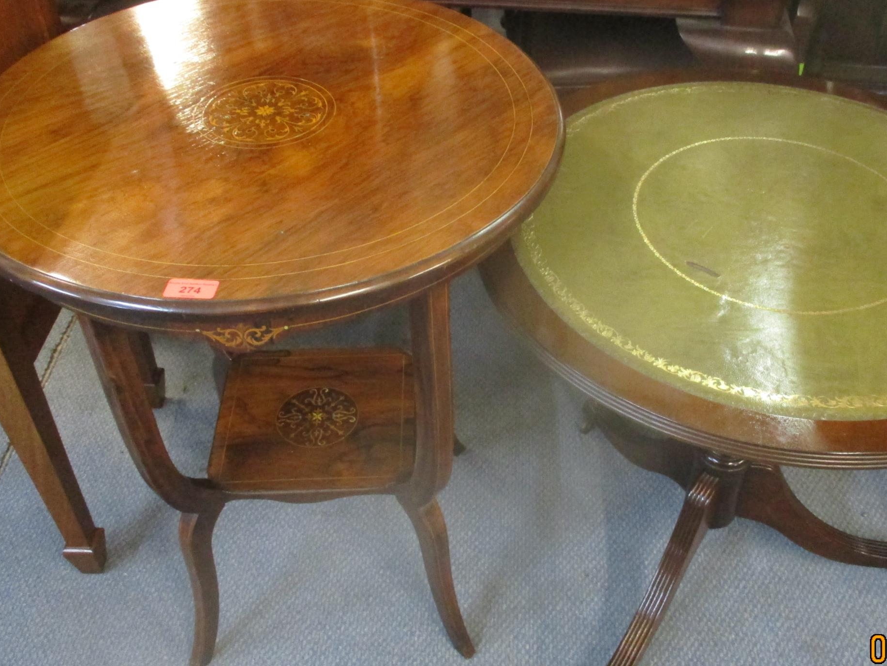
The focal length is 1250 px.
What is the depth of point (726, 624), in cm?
186.7
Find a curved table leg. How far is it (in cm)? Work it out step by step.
Position in the image: (433, 449)
Edges: (430, 290), (466, 656)
Size in pixels = √((466 − 430)² + (656 − 290)²) = 368 px
Actual size ≈ 46.0 cm
Depth = focal length × actual size ÷ size in pixels = 1250 × 46.0 ÷ 368 = 156.2 cm
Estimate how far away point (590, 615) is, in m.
1.870
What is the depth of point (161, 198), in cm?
140.3
